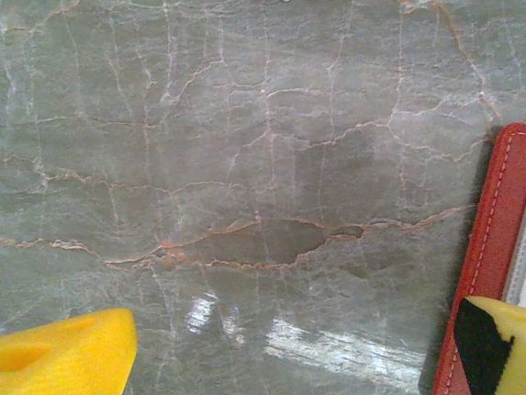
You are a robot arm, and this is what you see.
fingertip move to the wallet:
Right by 7.1 cm; up by 3.3 cm; forward by 3.9 cm.
